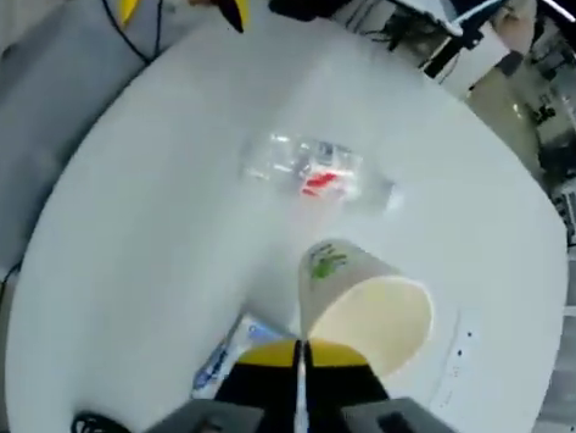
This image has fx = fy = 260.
Input: What's the depth of point (381, 160) in this frame, in cm? Return JSON.
Output: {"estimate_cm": 32.7}
Input: From the camera's point of view, is point (387, 337) or point (392, 186) farther away? Return JSON.
Output: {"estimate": "point (392, 186)"}
Input: How do point (172, 154) and point (514, 282) compare, which is closer to the camera? Return JSON.
Output: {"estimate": "point (172, 154)"}
Input: How far does the camera sit from point (141, 418), in cm? Return JSON.
Output: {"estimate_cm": 17.5}
Input: Depth reading at point (152, 329), in cm? Return JSON.
Output: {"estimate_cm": 21.1}
Input: How far apart are point (387, 337) and point (514, 282) in real space, point to point, in cm? Return JSON.
Output: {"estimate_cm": 46.0}
Input: If you measured straight from point (172, 154) to point (141, 418) with a ruler, what would you get, in cm? Return JSON.
Output: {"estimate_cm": 30.2}
